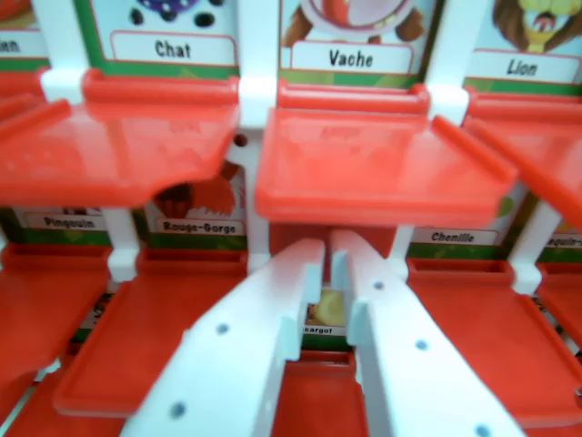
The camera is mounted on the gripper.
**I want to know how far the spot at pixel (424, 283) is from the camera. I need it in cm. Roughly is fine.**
7 cm

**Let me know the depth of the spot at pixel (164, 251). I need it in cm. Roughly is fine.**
8 cm

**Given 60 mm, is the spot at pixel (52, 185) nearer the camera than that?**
yes

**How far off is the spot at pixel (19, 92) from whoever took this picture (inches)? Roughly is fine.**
2 in

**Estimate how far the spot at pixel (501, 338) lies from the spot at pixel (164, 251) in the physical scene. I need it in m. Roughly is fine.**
0.08 m

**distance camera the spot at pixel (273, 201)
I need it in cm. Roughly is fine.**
3 cm

